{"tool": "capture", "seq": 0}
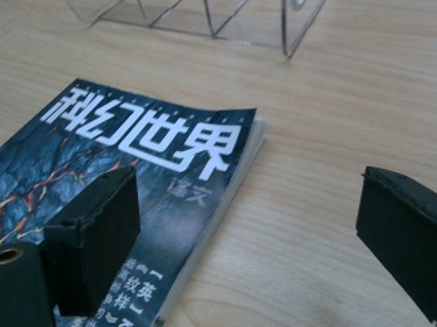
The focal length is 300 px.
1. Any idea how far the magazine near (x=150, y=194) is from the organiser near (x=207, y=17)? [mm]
220 mm
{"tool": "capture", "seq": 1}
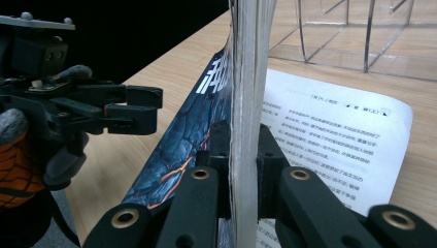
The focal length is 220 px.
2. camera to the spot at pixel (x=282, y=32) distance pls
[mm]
417 mm
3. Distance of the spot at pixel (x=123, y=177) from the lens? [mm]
282 mm
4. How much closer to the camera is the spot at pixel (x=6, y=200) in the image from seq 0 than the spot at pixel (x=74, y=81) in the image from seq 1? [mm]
31 mm
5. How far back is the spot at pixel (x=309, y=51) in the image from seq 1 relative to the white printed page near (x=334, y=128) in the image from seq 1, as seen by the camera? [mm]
162 mm
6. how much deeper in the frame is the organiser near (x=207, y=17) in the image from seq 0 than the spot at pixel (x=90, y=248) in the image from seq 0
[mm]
244 mm
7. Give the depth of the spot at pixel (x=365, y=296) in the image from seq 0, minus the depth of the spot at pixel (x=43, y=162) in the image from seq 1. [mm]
-70 mm
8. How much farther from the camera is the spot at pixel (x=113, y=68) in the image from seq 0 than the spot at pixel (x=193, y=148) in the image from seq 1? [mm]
95 mm
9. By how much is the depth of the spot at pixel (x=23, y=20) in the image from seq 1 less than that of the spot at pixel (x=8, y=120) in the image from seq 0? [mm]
90 mm
